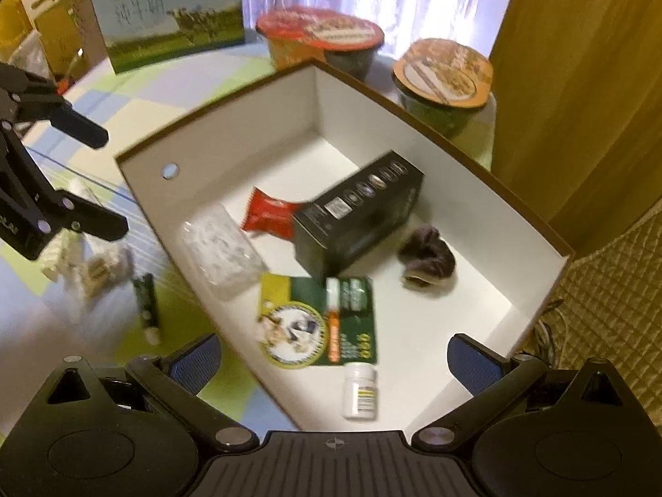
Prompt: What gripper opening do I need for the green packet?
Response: ~0.107 m

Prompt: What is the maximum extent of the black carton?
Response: ~0.141 m

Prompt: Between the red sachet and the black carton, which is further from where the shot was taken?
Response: the red sachet

